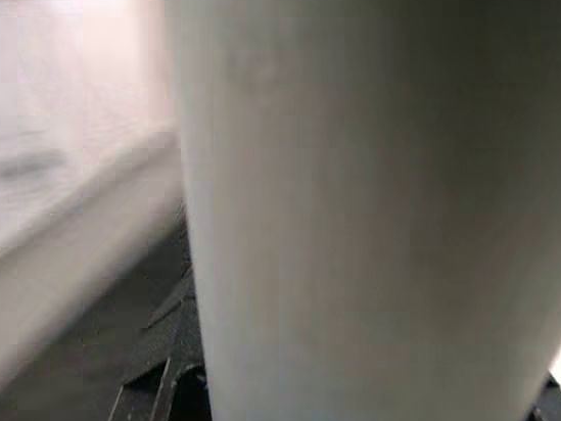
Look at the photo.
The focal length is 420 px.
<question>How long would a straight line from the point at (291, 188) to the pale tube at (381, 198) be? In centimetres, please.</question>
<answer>1.0</answer>
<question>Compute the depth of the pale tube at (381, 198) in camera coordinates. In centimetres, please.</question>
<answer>4.5</answer>
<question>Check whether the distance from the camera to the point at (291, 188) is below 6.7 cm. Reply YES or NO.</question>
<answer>YES.</answer>
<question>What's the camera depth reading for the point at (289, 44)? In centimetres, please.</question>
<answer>4.0</answer>
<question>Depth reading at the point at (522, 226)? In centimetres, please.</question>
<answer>4.6</answer>
